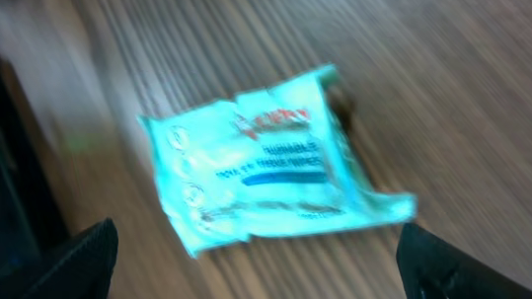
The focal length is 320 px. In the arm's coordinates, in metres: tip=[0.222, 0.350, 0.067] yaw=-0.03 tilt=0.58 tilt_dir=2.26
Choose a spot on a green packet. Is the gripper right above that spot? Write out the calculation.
Green packet: at (262, 176)
Where the gripper would land: (303, 200)
Offset right in the picture ≈ -0.021 m
Offset up in the picture ≈ 0.008 m
Picture right, in the arm's axes = (cos(yaw), sin(yaw)) = (cos(-0.03), sin(-0.03)) = (1.000, -0.030)
Picture up, in the arm's axes = (-sin(yaw), cos(yaw)) = (0.030, 1.000)
Move = offset right · picture right + offset up · picture up = -0.021 · (1.000, -0.030) + 0.008 · (0.030, 1.000) = (-0.021, 0.009) m
Goal = tip + move = (0.222, 0.350) + (-0.021, 0.009) = (0.201, 0.359) m
Distance to move = √((-0.021)² + 0.009²) = 0.023 m
Lined up (within 0.02 m)? 0.023 ≥ 0.02, so no
